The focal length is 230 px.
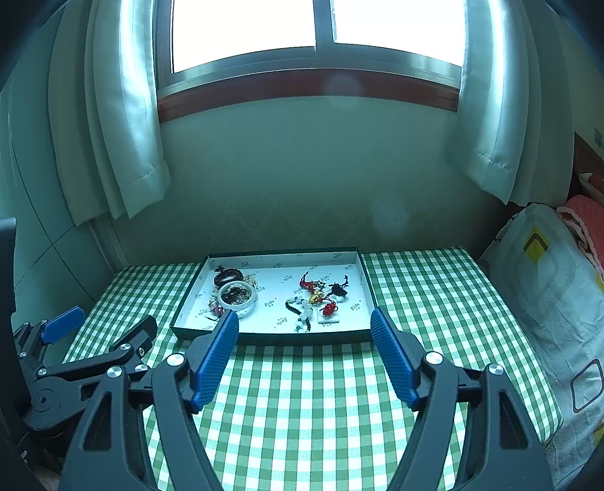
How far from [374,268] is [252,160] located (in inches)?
15.20

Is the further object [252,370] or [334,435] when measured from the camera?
[252,370]

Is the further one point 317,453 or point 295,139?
point 295,139

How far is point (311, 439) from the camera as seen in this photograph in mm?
201

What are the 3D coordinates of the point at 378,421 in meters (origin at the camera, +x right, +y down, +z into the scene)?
(0.092, 0.213, 0.210)

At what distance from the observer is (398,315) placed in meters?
0.356

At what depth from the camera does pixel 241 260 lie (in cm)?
49.1

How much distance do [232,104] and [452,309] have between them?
63.9 cm

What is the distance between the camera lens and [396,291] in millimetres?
405

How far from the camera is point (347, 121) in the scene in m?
0.489

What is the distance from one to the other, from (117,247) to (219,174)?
1.757 ft

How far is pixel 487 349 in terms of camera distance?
261 millimetres

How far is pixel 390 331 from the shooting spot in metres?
0.095

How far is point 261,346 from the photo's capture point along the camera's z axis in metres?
0.326

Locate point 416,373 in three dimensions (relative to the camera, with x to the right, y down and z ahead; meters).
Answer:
(0.041, 0.046, 0.067)

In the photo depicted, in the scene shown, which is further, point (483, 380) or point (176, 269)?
point (176, 269)

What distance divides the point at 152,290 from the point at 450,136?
0.838 metres
